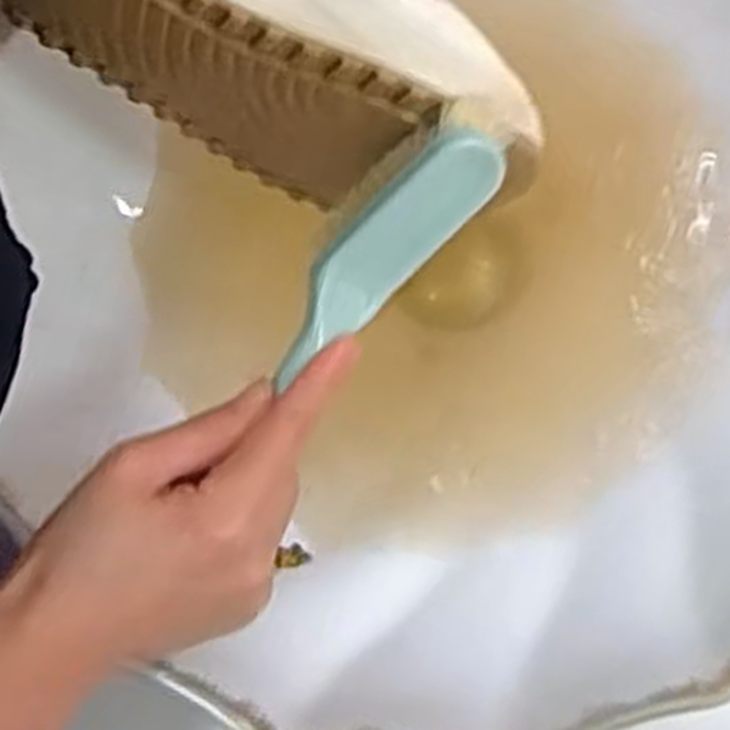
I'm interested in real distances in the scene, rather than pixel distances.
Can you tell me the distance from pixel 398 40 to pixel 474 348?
0.201 meters

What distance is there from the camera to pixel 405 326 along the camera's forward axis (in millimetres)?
593

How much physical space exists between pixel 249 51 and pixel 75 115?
167mm

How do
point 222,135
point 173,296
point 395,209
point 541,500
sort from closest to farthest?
point 395,209 → point 222,135 → point 541,500 → point 173,296

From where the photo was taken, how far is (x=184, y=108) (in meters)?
0.463

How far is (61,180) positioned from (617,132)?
11.02 inches

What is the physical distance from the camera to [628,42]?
0.578 m

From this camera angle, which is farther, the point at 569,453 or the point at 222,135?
the point at 569,453

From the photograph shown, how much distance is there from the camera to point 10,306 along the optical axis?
0.487 m

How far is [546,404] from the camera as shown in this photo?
1.857 feet

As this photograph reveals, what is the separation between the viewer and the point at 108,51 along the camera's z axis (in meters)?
0.444

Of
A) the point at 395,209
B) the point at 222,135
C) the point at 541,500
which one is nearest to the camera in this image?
the point at 395,209

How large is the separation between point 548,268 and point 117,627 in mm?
289

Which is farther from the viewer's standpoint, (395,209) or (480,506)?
(480,506)

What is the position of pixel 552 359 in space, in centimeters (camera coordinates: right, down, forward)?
(9.5, -0.2, 57.2)

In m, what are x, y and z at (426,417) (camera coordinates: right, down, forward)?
(0.031, 0.026, 0.575)

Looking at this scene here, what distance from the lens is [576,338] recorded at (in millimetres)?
572

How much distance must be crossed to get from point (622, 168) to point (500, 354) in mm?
116

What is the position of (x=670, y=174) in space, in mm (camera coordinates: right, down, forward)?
(157, -98, 568)

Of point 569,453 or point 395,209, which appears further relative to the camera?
point 569,453

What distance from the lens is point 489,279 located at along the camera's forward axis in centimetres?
59.5

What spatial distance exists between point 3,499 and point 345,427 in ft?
0.543

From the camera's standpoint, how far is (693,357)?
552 mm
